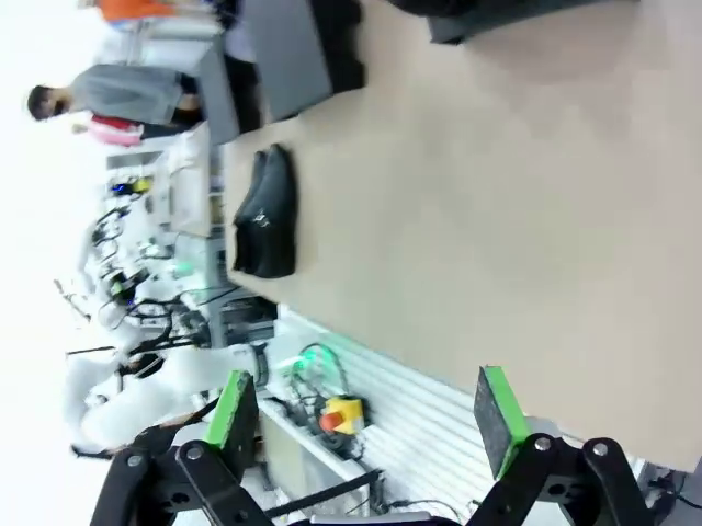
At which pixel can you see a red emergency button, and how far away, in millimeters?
(342, 414), 853 millimeters

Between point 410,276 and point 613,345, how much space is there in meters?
0.28

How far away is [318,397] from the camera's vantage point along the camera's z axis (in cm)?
101.0

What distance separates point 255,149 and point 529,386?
0.81 meters

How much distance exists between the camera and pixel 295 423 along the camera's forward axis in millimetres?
1138

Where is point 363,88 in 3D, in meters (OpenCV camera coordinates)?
(0.017, -0.277, 0.559)

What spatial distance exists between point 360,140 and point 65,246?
4194 millimetres

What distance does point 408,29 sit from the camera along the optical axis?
0.47 meters

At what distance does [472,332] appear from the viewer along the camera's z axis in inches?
17.46

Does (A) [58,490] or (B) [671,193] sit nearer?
(B) [671,193]

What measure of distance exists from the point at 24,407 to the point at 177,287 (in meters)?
2.86

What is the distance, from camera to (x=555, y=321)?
353mm

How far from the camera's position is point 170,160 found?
2.42m

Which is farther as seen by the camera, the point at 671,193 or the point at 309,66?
the point at 309,66

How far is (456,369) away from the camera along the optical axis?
46.6cm

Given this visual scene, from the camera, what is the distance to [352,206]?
0.61 metres

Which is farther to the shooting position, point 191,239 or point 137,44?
point 137,44

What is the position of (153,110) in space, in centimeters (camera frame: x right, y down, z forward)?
(-108.6, -87.8, 185.6)
